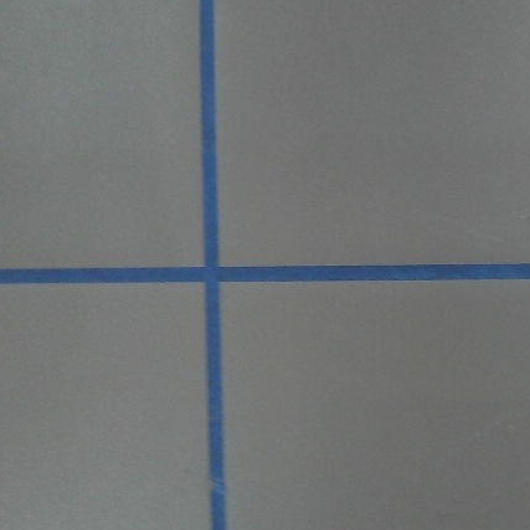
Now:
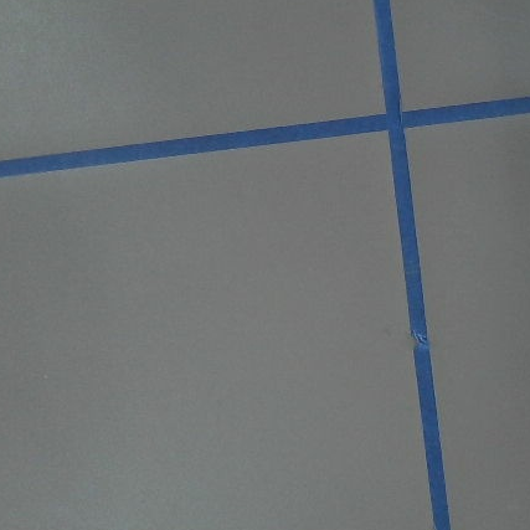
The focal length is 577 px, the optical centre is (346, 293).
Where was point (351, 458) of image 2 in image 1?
out of view
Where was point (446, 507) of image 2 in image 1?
out of view
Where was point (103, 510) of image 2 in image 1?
out of view
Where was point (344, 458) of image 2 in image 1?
out of view
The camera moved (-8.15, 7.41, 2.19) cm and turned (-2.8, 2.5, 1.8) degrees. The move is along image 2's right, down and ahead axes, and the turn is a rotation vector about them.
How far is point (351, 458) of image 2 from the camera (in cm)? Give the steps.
Same point in image 1: out of view, so can't triangulate
Estimated depth ≈ 36.2 cm
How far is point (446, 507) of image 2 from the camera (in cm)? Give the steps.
Same point in image 1: out of view, so can't triangulate
Estimated depth ≈ 36.3 cm
